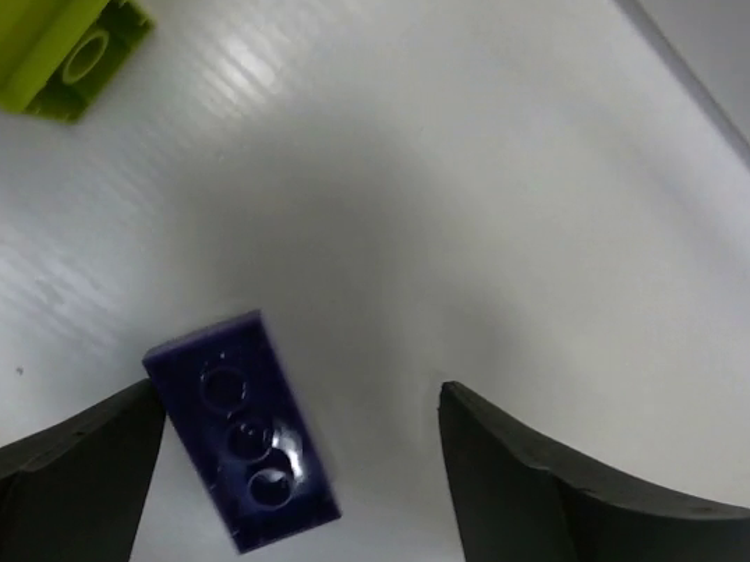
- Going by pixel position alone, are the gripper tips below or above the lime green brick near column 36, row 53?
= below
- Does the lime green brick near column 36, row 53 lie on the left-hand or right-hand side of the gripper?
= left
